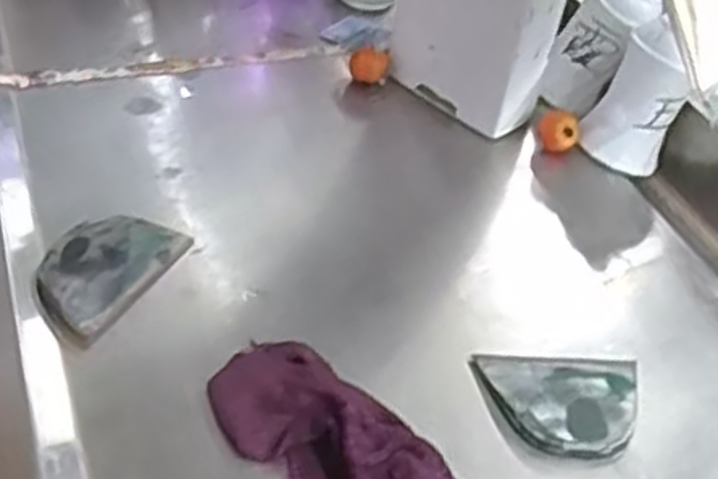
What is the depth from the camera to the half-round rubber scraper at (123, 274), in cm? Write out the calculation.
Edges: (66, 339), (178, 230)
Real size across the view ≈ 8.4 cm
Apparent size = sqrt((178 - 66)^2 + (339 - 230)^2) = 156 px
Focal length ≈ 960 px
Depth = focal length * real size / apparent size = 960 * 8.4 / 156 = 51.7 cm
